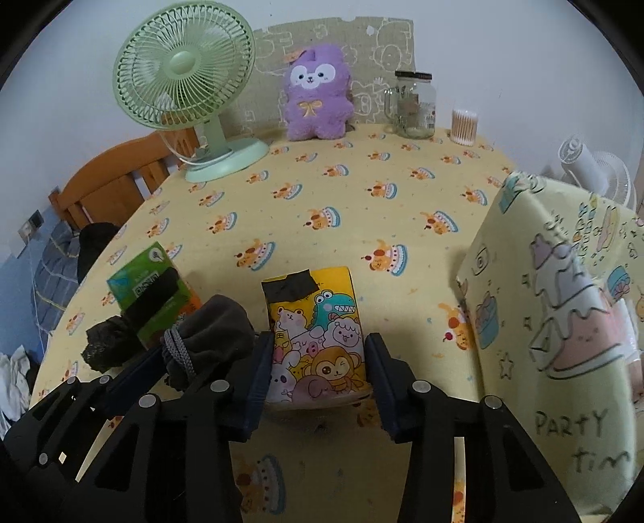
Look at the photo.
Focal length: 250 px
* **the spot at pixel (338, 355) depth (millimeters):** 107
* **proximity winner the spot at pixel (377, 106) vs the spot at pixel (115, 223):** spot at pixel (377, 106)
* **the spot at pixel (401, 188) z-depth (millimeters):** 272
